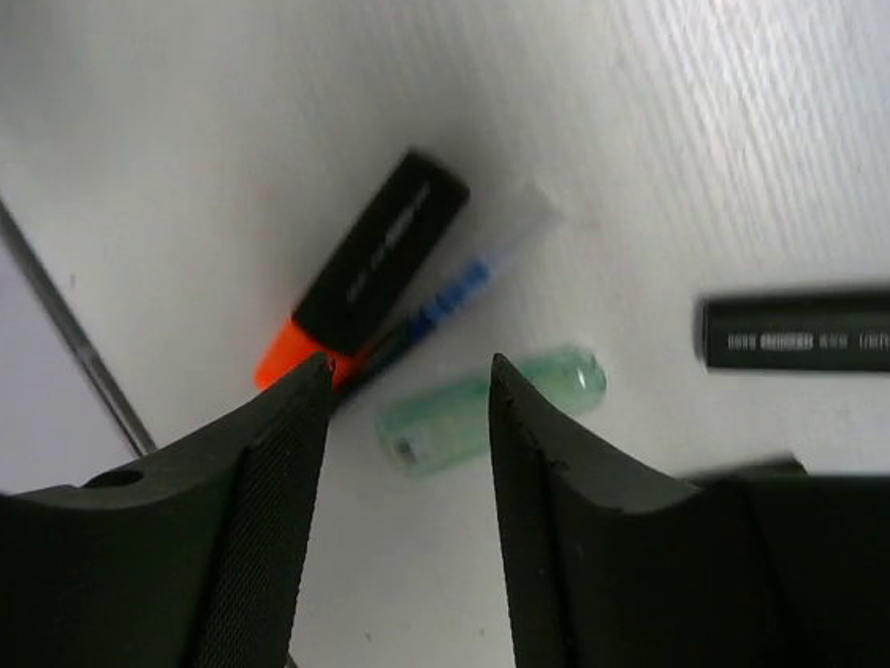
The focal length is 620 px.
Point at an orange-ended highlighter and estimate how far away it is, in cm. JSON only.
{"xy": [363, 269], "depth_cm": 20.1}
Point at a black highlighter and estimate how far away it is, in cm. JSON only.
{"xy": [822, 326], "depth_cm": 17.9}
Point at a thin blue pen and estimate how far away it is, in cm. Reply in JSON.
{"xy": [442, 306], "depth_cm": 21.0}
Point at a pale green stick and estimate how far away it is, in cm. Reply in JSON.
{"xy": [448, 421], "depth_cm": 23.1}
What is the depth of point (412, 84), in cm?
19.0
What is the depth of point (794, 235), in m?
0.18
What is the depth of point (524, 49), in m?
0.18
